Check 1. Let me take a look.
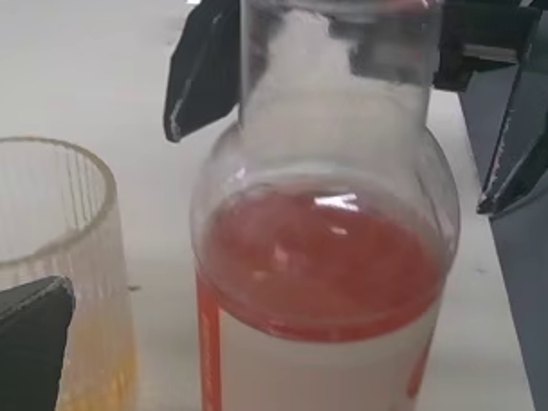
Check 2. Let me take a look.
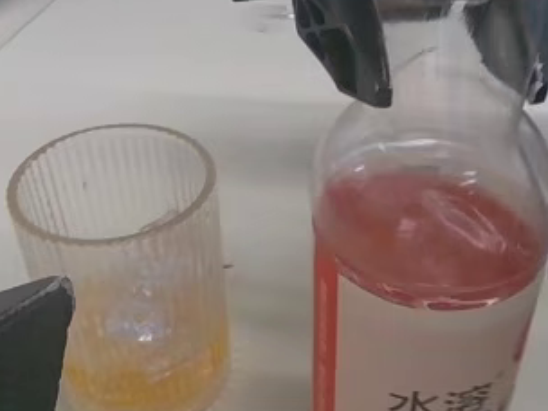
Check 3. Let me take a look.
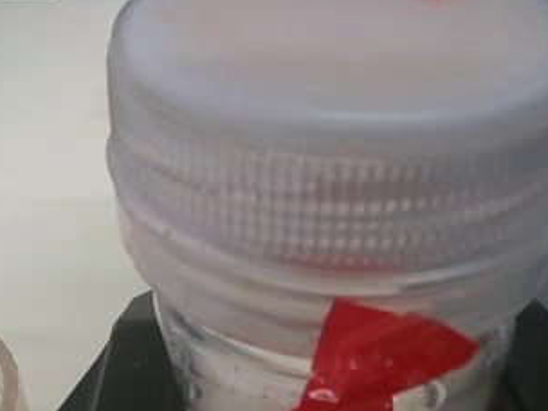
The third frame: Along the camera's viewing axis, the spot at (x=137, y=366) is 6 cm out.
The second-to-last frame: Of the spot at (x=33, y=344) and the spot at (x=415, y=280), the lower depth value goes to the spot at (x=33, y=344).
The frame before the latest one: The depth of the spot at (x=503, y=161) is 17 cm.
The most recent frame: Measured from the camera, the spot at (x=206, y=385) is 6 cm away.
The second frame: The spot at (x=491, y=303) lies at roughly 17 cm from the camera.
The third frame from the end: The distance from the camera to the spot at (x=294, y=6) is 13 cm.
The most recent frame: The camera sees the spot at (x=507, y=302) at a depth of 6 cm.
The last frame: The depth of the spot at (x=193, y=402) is 6 cm.
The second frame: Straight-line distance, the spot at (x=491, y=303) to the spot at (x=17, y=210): 14 cm.
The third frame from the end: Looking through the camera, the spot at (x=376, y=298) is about 16 cm away.
